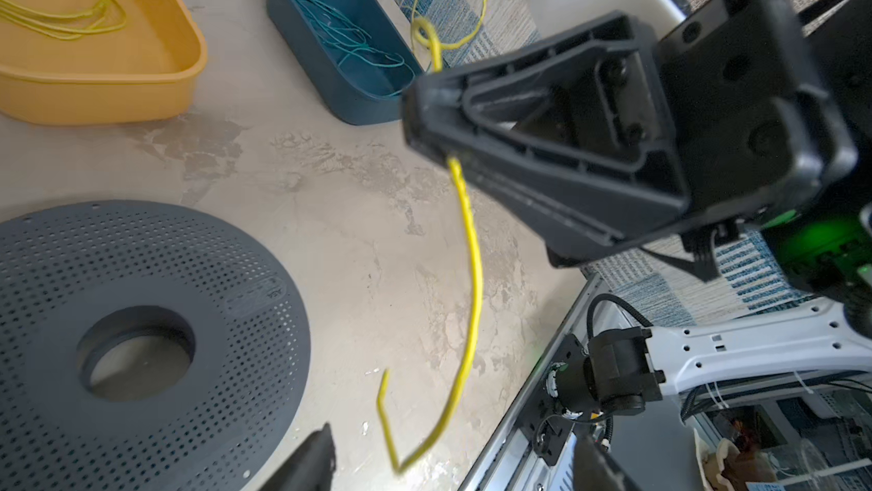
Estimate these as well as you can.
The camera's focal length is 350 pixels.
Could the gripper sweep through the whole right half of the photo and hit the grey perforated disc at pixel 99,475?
No.
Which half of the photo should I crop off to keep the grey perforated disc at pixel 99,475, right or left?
Right.
